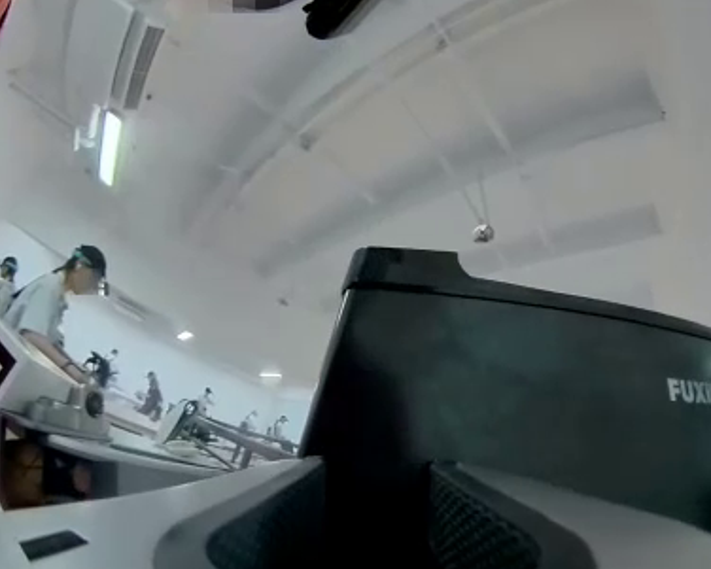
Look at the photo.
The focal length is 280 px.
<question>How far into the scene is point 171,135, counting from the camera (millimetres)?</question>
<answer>About 2910 mm</answer>
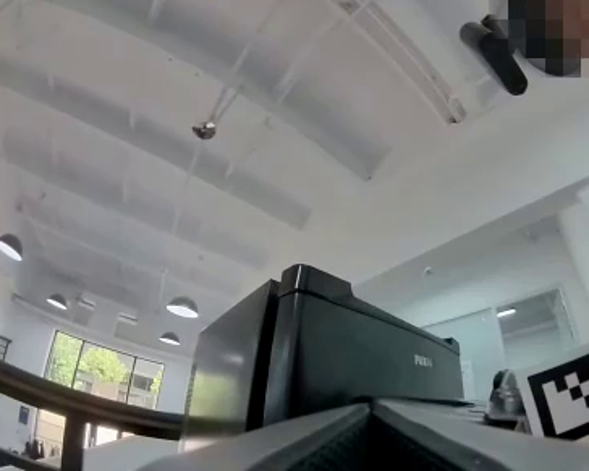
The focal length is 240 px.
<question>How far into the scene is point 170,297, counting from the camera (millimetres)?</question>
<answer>About 6167 mm</answer>
